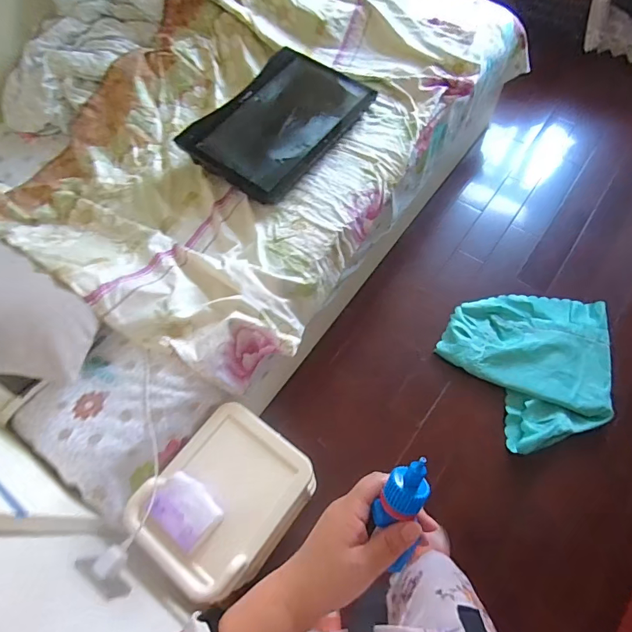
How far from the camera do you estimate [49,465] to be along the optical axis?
84.5 centimetres

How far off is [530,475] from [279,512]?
0.782 metres

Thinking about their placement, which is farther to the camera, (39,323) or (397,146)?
(397,146)

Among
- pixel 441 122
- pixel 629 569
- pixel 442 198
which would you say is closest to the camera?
pixel 629 569

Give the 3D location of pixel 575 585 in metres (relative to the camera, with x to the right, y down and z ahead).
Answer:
(0.695, 0.722, 1.115)

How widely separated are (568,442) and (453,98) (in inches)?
44.38

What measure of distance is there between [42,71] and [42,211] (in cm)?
55.2

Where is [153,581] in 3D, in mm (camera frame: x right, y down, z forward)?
(-310, 509, 796)

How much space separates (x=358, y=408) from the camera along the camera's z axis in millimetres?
1366

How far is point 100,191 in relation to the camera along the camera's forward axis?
49.02 inches

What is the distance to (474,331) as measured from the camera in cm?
143.0

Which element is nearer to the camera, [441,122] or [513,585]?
[513,585]

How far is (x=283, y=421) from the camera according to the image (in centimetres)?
130.5

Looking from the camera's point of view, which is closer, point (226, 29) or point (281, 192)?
point (281, 192)

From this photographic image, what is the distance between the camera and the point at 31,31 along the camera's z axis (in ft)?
4.830

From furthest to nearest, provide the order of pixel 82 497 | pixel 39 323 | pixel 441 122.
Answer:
pixel 441 122, pixel 39 323, pixel 82 497

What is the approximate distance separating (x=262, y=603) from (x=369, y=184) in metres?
1.078

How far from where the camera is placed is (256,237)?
1.084m

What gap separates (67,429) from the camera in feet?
2.868

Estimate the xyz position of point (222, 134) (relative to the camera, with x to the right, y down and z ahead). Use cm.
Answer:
(-27.2, -52.5, 120.1)

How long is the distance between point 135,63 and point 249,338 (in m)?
1.037

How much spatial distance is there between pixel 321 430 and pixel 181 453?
0.503m

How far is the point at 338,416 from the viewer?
1350mm
